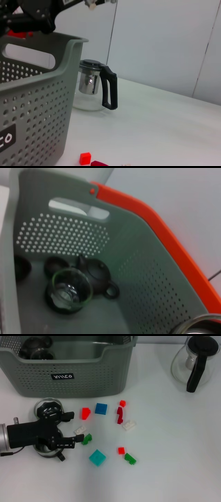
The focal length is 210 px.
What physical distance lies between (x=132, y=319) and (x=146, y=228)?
181 millimetres

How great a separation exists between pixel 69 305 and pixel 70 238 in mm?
124

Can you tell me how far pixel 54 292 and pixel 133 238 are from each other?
0.18 meters

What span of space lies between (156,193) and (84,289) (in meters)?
0.26

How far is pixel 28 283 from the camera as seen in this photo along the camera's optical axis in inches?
14.36

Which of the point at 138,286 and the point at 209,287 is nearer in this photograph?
the point at 209,287

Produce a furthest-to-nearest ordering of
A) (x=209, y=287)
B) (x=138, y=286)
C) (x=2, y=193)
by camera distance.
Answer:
(x=2, y=193)
(x=138, y=286)
(x=209, y=287)

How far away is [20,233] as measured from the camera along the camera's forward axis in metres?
0.34

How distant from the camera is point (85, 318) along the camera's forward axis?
0.38 m

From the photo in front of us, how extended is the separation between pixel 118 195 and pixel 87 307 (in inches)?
8.47

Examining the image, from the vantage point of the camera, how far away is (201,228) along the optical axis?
0.36m

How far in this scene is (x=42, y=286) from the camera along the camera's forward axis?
0.38 meters

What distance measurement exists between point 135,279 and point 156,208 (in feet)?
0.52

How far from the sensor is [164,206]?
0.43 m

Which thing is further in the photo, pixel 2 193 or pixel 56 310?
pixel 2 193

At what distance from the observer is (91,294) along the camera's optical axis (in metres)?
0.37

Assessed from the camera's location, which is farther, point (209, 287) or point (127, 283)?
point (127, 283)

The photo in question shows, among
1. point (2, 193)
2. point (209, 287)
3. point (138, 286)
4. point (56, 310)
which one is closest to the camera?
point (209, 287)

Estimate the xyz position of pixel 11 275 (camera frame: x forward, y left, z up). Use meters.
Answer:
(0.187, 0.089, -0.020)

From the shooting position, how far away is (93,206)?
0.35m

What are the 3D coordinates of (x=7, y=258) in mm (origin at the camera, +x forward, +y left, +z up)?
(197, 98, -6)

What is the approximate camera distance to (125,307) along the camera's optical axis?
17.03 inches

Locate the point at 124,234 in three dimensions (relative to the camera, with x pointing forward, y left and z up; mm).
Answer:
(421, -24, 35)
